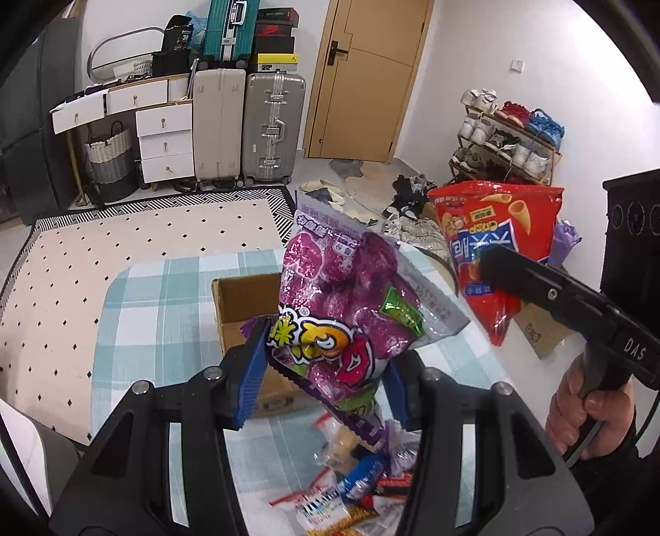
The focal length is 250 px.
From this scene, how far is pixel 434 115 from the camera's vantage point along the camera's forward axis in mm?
1896

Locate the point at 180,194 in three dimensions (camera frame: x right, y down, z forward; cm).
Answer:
(-90.4, -41.0, 140.6)

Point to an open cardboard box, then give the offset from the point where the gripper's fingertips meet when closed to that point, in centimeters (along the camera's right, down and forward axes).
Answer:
(243,297), offset (-10.8, 1.8, 20.8)

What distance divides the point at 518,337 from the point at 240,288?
57.48 inches

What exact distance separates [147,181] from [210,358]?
1.51 m

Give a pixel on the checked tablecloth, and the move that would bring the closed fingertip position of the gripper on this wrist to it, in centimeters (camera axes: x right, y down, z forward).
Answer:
[164, 297], offset (-28.4, 3.4, 26.2)

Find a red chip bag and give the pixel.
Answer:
(495, 238)

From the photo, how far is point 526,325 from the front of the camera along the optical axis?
107.1 centimetres

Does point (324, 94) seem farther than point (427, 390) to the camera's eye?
Yes

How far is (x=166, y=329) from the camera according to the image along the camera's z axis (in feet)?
1.15

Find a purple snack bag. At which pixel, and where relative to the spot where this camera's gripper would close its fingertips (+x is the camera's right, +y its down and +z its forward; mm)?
[342, 297], offset (9, -18, -21)

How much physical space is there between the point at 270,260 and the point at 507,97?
1.96 metres

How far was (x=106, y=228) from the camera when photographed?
106.9 centimetres

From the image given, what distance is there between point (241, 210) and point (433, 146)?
69.93 inches

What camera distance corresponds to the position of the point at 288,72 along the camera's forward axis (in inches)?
50.47

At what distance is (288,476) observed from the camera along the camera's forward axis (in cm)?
23.2

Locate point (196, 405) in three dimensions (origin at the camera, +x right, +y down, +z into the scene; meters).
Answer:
(-0.036, 0.042, 0.058)

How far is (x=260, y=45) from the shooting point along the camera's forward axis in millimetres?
1090

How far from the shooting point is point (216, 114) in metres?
1.20

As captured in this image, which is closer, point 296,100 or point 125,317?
point 125,317

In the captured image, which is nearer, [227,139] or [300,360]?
[300,360]
